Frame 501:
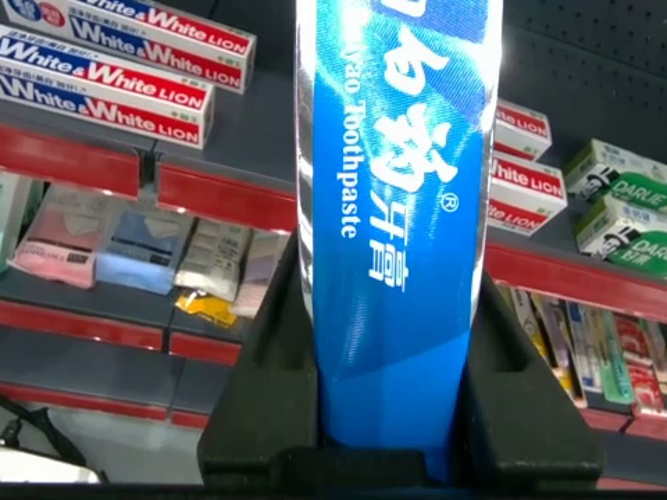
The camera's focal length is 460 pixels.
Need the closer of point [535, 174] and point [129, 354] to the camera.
Point [535, 174].
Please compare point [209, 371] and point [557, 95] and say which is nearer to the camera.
Point [557, 95].
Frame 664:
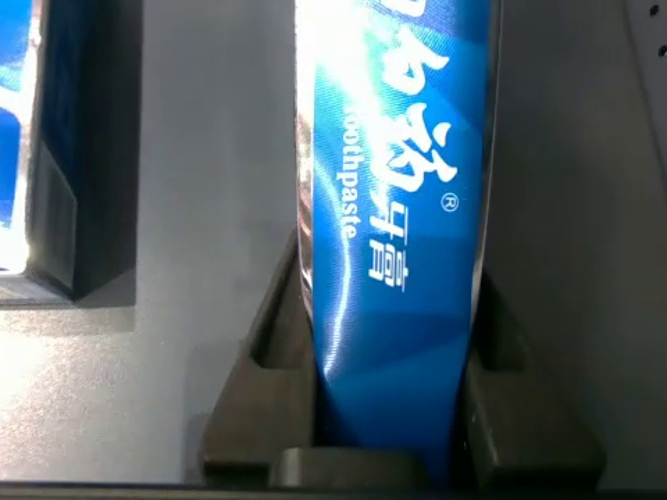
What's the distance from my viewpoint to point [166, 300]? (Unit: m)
0.143 m.
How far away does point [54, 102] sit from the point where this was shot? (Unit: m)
0.117 m.
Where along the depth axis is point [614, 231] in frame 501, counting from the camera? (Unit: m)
0.430 m.
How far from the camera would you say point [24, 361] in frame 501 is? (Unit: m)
0.989 m.
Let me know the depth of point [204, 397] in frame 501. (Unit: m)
1.041 m.
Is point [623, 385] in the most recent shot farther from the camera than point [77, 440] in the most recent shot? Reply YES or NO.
YES.
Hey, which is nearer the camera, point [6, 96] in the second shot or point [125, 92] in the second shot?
Point [6, 96] in the second shot.
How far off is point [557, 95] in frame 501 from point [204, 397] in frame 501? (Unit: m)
0.905 m.
